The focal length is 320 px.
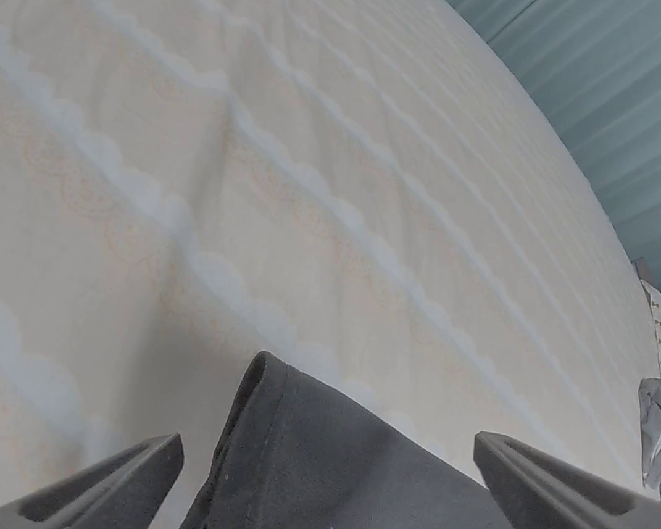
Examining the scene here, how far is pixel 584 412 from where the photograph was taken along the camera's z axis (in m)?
0.28

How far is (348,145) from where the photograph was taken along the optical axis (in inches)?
8.21

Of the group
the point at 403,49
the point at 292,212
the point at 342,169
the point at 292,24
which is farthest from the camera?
the point at 403,49

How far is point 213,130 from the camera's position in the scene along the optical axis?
0.492ft

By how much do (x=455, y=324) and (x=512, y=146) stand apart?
1.325 feet

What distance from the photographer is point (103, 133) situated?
0.390 ft

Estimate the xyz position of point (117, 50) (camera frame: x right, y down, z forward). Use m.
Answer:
(-0.115, -0.119, 0.137)

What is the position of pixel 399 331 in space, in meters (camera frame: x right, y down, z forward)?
(0.037, 0.036, 0.169)

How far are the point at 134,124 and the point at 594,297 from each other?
63.2 cm

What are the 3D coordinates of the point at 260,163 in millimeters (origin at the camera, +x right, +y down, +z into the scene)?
(-36, -52, 160)

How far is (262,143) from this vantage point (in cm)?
16.6

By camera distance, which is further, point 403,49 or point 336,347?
point 403,49

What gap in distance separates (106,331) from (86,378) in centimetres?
1.8

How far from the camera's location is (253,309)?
0.13 m

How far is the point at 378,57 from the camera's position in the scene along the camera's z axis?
307 mm

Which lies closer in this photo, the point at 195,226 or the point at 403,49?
the point at 195,226

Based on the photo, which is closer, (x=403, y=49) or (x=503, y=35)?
(x=403, y=49)

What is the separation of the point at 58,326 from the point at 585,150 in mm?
1665

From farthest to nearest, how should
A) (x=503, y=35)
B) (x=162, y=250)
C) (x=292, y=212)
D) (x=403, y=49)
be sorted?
(x=503, y=35) > (x=403, y=49) > (x=292, y=212) > (x=162, y=250)

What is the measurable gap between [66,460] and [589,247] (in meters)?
0.77

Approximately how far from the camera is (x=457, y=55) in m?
0.53

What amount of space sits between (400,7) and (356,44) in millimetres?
320

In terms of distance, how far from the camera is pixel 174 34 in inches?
6.43
